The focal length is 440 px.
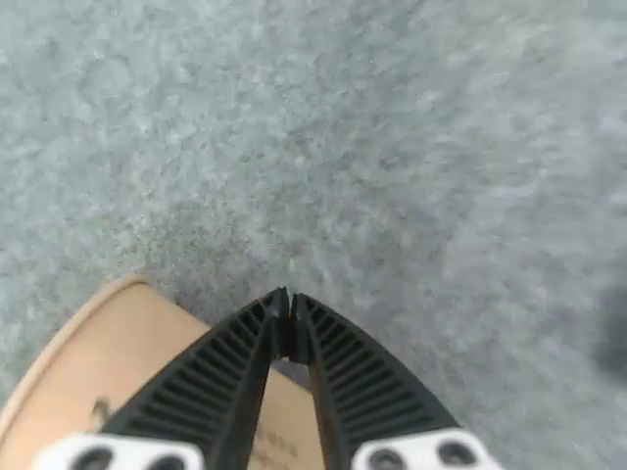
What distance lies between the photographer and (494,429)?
0.529 feet

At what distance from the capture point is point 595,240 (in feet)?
0.531

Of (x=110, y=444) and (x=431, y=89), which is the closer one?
(x=110, y=444)

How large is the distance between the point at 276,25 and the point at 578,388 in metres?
0.177

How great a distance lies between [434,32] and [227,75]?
0.273ft

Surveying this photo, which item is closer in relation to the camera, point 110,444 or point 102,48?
point 110,444

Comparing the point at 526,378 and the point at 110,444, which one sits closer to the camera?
the point at 110,444

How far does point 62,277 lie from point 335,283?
0.111 metres

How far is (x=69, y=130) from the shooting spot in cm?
18.6

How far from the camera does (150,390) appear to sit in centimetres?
8.9

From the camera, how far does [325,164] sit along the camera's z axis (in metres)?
0.174

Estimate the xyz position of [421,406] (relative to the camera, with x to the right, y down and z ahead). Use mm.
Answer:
(22, 34, 86)

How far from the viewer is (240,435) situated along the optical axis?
9.2cm

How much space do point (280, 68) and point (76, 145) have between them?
3.54 inches

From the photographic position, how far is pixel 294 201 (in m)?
0.174

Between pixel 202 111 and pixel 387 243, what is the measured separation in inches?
3.59

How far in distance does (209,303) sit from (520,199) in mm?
125

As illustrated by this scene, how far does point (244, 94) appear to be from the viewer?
0.589ft

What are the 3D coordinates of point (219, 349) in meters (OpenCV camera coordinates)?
(-0.021, 0.028, 0.104)

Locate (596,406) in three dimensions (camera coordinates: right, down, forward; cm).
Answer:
(10.2, 6.3, 15.8)

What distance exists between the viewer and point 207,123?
18.0cm
